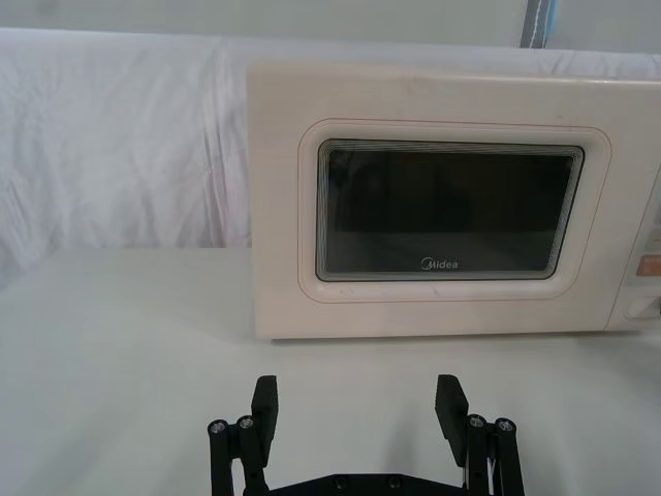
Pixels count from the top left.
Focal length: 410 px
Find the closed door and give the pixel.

(449, 212)

